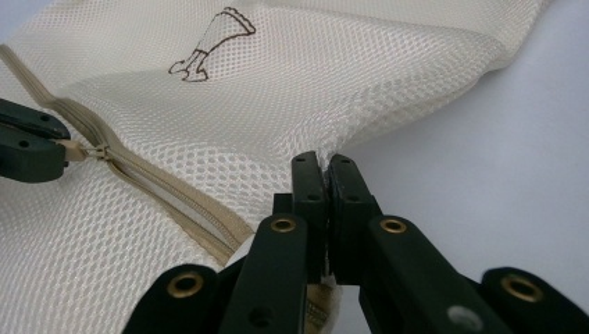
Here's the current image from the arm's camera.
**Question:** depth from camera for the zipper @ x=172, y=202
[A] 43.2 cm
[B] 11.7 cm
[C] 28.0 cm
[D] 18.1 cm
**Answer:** B

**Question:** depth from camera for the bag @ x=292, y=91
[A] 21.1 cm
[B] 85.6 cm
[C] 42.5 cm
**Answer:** A

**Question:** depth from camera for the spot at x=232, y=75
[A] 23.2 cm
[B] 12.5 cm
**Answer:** A

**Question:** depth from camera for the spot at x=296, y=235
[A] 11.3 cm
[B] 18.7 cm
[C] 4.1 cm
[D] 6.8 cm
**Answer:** D

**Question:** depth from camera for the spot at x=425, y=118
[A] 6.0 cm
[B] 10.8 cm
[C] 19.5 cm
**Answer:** C

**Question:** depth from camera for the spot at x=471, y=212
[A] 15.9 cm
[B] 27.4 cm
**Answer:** A

